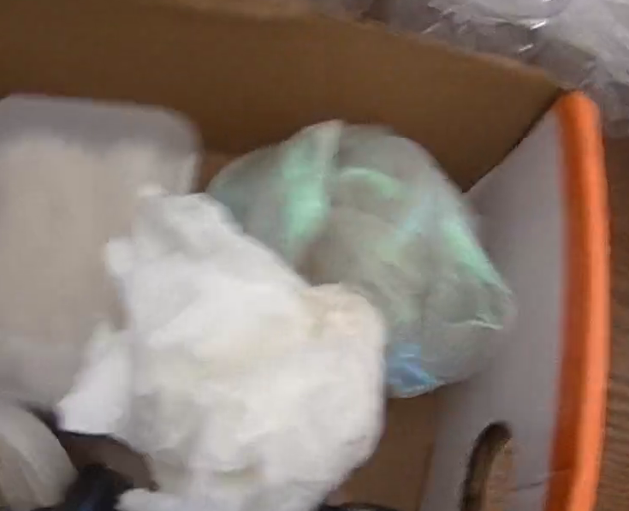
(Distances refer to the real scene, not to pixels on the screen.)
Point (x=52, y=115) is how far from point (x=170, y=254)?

7.2 centimetres

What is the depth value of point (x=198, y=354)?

10.5 centimetres

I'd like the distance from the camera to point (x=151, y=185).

15.6 centimetres

